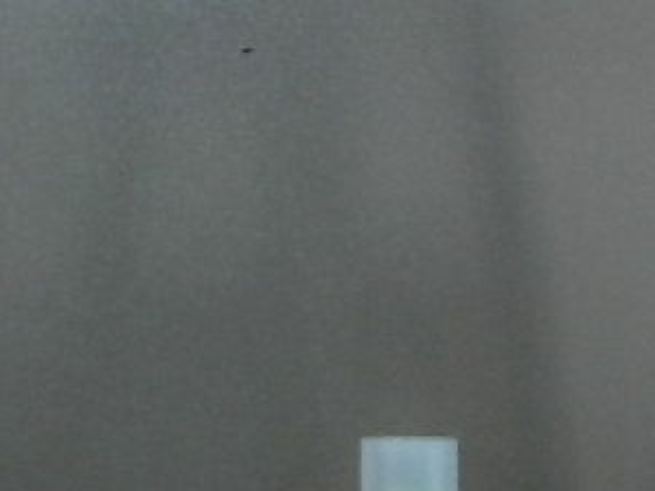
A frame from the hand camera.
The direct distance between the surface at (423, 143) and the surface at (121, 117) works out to 5.5 cm.
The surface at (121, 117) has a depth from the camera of 18.3 cm.
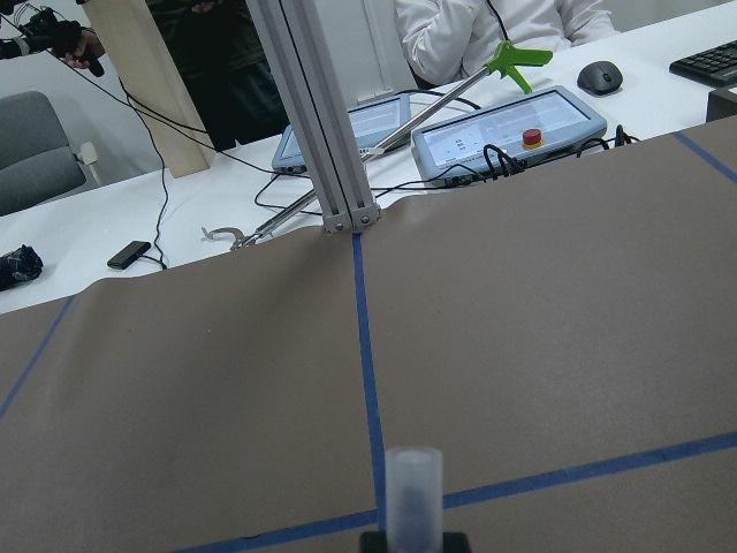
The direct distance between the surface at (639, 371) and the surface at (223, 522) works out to 32.6 cm.
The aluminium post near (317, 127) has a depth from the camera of 58.2 cm.
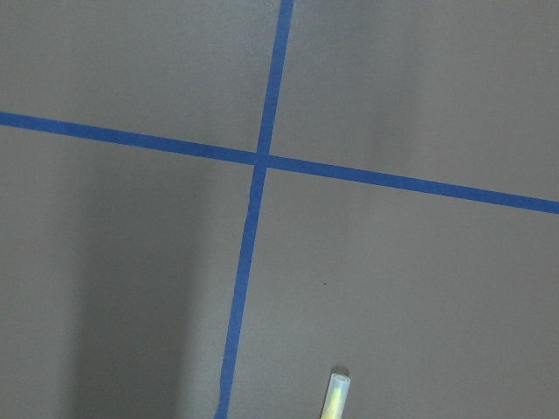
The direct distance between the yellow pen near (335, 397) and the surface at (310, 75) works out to 26.0 cm.
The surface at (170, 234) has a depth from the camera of 31.8 cm.
